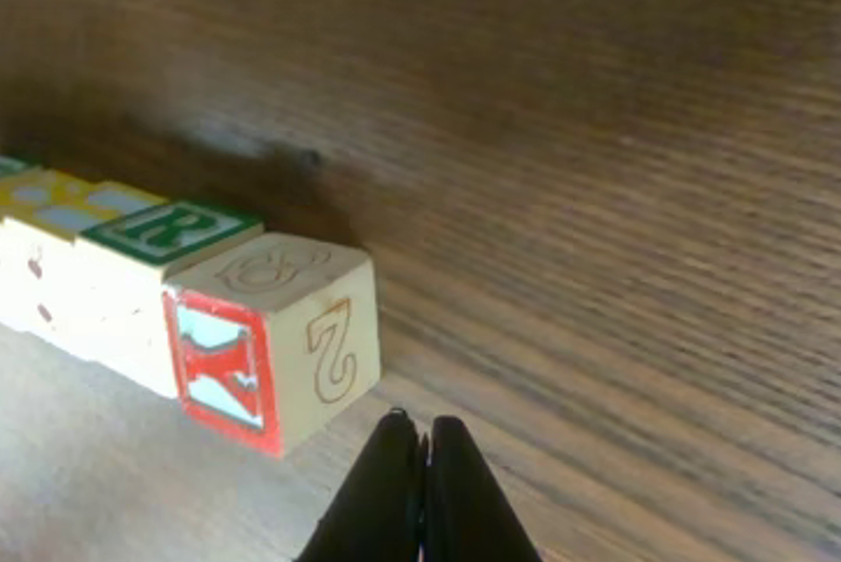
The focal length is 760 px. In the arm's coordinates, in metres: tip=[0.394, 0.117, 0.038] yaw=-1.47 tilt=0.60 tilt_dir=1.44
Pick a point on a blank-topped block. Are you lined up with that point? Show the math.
Blank-topped block: at (271, 306)
Going straight down, the gripper lands at: (565, 312)
Offset right in the picture ≈ -0.044 m
Offset up in the picture ≈ 0.000 m
Picture right, in the arm's axes = (cos(yaw), sin(yaw)) = (cos(-1.47), sin(-1.47)) = (0.101, -0.995)
Picture up, in the arm's axes = (-sin(yaw), cos(yaw)) = (0.995, 0.101)
Move = offset right · picture right + offset up · picture up = -0.044 · (0.101, -0.995) + 0.000 · (0.995, 0.101) = (-0.004, 0.044) m
Target = tip + move = (0.394, 0.117) + (-0.004, 0.044) = (0.390, 0.161) m
Distance to move = √((-0.004)² + 0.044²) = 0.044 m
Lined up (within 0.02 m)? 0.044 ≥ 0.02, so no
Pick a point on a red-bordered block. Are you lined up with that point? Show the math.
Red-bordered block: at (220, 336)
Going straight down, the gripper lands at: (565, 312)
Offset right in the picture ≈ -0.055 m
Offset up in the picture ≈ -0.008 m
Picture right, in the arm's axes = (cos(yaw), sin(yaw)) = (cos(-1.47), sin(-1.47)) = (0.101, -0.995)
Picture up, in the arm's axes = (-sin(yaw), cos(yaw)) = (0.995, 0.101)
Move = offset right · picture right + offset up · picture up = -0.055 · (0.101, -0.995) + (-0.008) · (0.995, 0.101) = (-0.014, 0.054) m
Target = tip + move = (0.394, 0.117) + (-0.014, 0.054) = (0.380, 0.171) m
Distance to move = √((-0.014)² + 0.054²) = 0.056 m
Lined up (within 0.02 m)? 0.056 ≥ 0.02, so no
